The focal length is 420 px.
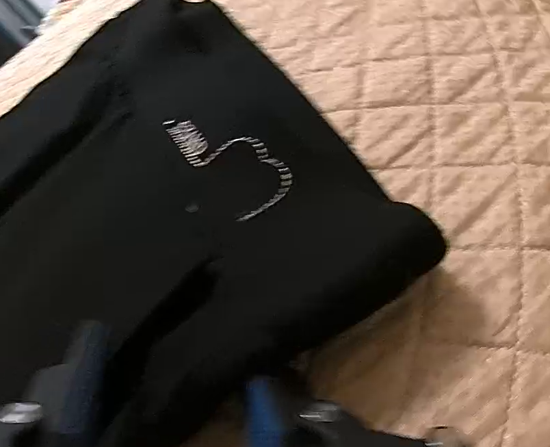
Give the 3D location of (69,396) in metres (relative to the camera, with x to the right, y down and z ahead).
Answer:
(-0.042, 0.037, 0.075)

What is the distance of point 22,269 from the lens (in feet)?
0.546

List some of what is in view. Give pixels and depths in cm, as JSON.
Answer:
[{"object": "pants", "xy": [101, 246], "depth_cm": 15.1}]

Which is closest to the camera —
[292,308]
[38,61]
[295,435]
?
[295,435]

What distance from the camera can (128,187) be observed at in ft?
0.538

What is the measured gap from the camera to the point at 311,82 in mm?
178

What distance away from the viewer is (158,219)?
0.146 meters

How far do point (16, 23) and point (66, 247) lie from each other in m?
4.150

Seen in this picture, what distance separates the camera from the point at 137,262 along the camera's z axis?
0.451 feet

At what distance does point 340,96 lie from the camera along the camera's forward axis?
16.6cm

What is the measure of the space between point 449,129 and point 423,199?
3.0 centimetres

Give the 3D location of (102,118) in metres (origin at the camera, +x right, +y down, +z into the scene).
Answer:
(-0.092, -0.059, 0.211)

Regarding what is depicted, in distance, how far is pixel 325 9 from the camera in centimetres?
20.8

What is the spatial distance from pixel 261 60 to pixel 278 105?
0.122 ft

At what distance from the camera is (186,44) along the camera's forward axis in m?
0.212

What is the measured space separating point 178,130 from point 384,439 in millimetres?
139

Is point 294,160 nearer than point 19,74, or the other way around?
point 294,160

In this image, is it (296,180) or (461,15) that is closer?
(296,180)
